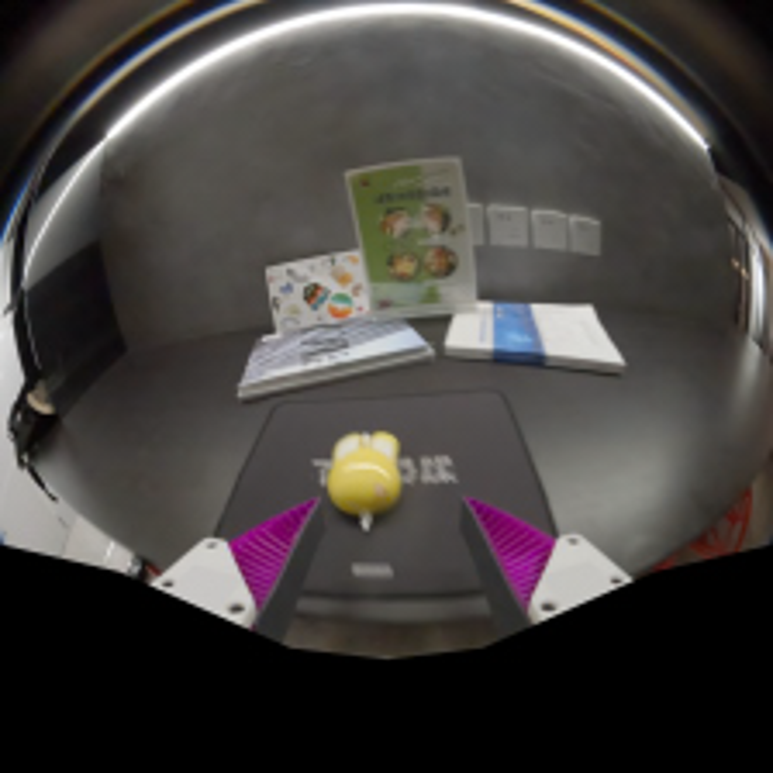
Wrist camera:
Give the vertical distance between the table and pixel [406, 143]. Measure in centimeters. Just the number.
38.7
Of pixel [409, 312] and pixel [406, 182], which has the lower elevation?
pixel [409, 312]
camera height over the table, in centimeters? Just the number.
22.2
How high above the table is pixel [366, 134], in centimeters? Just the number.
42.0
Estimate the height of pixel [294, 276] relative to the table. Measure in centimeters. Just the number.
11.8
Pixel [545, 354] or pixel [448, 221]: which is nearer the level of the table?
pixel [545, 354]
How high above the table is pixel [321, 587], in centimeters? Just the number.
0.0
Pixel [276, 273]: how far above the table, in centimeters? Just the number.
13.3
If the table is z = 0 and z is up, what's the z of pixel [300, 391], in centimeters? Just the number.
0.0
